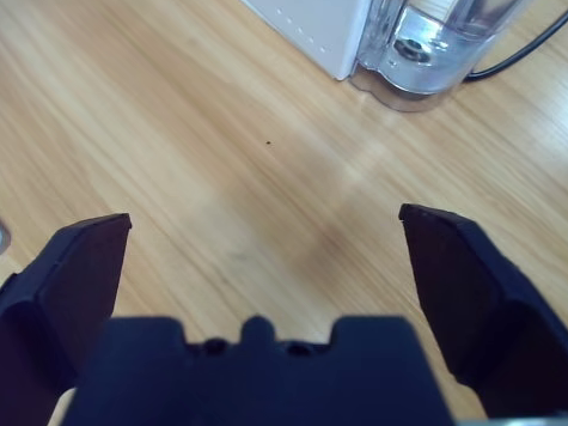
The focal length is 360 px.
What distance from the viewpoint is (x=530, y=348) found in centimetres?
7.3

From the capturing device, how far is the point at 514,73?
296 mm

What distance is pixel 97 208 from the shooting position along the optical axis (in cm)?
26.3

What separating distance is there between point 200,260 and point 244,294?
4.1 centimetres

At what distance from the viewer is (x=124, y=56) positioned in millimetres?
299

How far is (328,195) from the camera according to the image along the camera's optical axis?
26.8cm

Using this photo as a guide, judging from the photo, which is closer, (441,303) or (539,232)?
(441,303)

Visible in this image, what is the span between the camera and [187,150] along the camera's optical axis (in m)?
0.277

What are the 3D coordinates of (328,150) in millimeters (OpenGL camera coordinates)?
(33, 48, -277)

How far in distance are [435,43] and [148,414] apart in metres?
0.245

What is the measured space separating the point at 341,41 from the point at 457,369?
0.226 meters

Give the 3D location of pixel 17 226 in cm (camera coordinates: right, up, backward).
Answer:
(-20.6, -1.0, -25.9)

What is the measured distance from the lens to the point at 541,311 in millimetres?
72

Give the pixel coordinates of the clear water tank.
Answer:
[450, 1]

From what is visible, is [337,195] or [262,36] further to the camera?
[262,36]

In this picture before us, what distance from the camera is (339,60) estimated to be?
0.270 m

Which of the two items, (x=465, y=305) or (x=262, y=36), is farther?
(x=262, y=36)

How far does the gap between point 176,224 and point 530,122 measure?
0.277 metres
